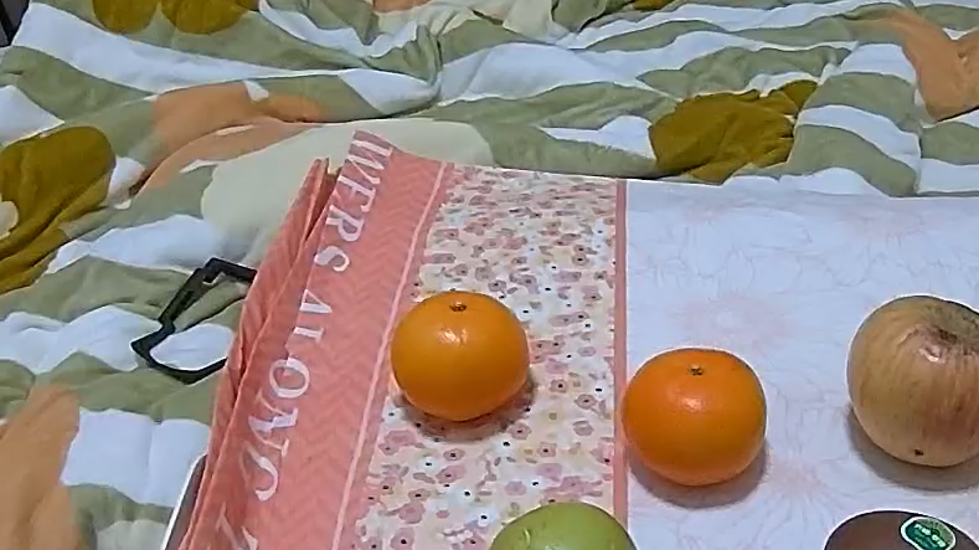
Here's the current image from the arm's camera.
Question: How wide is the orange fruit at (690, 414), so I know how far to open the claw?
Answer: 5.6 centimeters

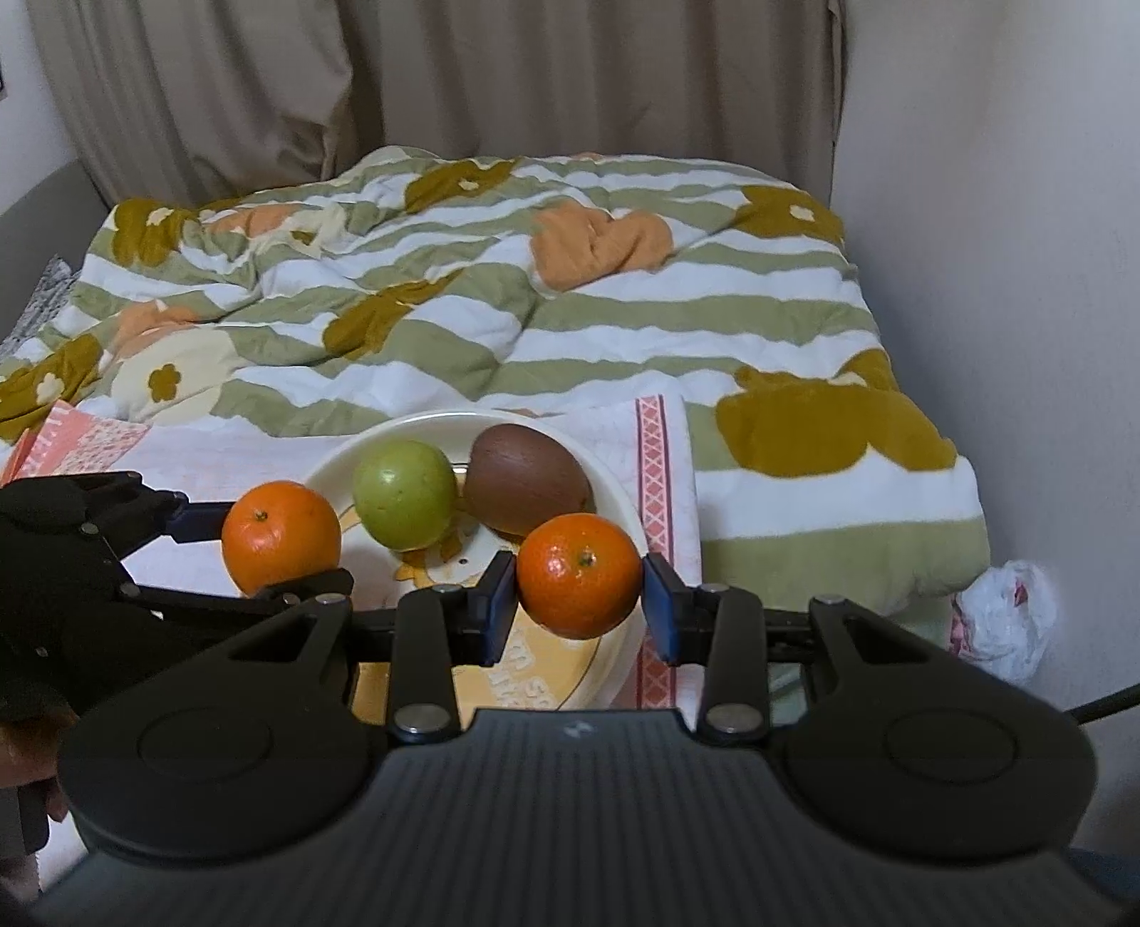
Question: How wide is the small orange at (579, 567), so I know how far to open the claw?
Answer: 3.1 centimeters

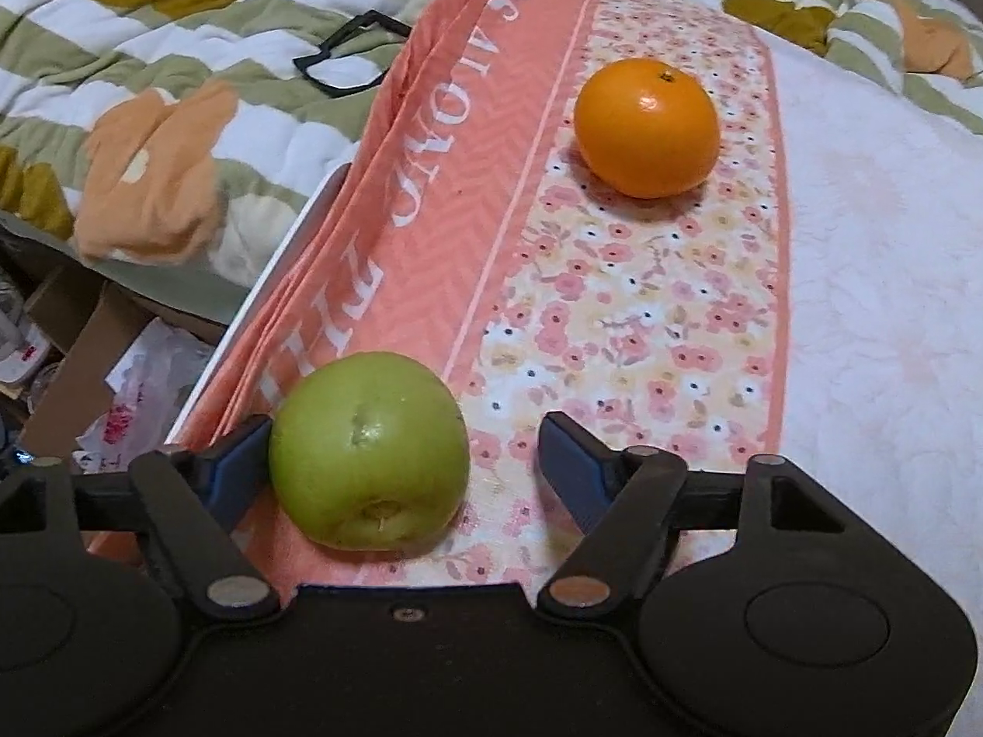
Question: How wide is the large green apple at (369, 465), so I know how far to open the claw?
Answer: 4.9 centimeters

